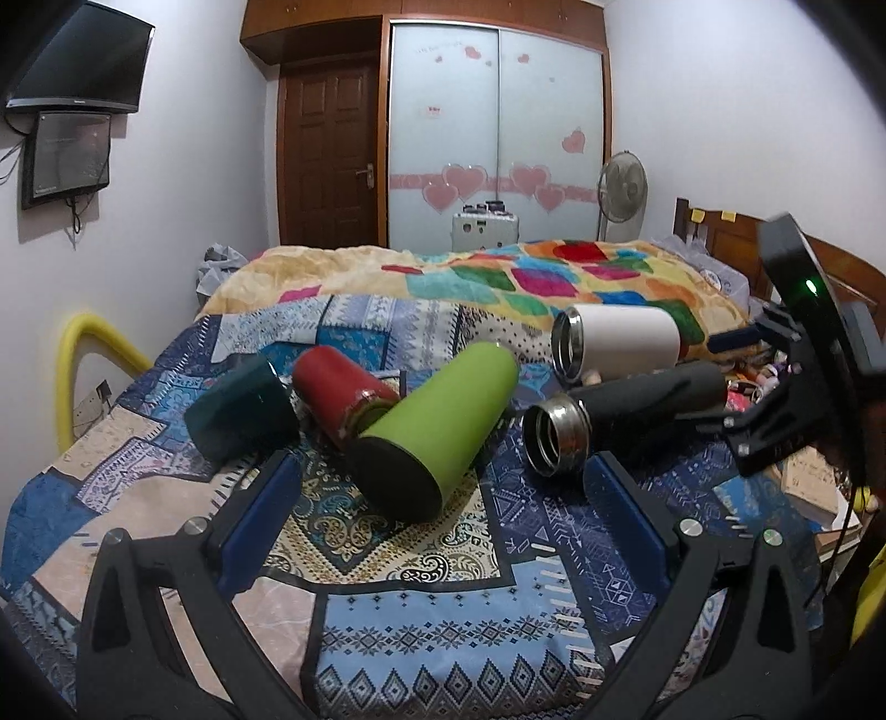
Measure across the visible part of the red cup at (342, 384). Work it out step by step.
Real size: about 5.3 cm
Edges: (310, 411), (362, 368)
Size in pixels = sqrt((362 - 310)^2 + (411 - 368)^2) = 67 px
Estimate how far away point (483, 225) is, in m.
1.688
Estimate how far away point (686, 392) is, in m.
0.211
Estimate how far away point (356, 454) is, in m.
0.181
